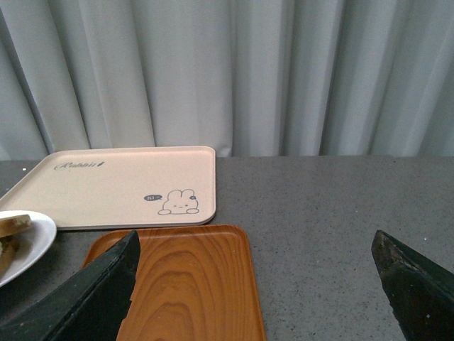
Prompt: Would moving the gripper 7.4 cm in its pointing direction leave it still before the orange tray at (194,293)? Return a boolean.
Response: true

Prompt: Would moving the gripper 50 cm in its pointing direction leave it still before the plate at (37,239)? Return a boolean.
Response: false

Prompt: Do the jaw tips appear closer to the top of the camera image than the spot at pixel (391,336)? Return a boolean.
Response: True.

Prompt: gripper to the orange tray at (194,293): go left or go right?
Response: Left, judging by the image.

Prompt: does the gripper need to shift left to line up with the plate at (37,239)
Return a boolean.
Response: true

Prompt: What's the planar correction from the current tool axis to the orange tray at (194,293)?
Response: The gripper should go 4.8 cm to the left and 22.7 cm down.

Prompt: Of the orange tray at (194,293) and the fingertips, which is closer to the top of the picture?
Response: The fingertips are nearer the top of the picture than the orange tray at (194,293).

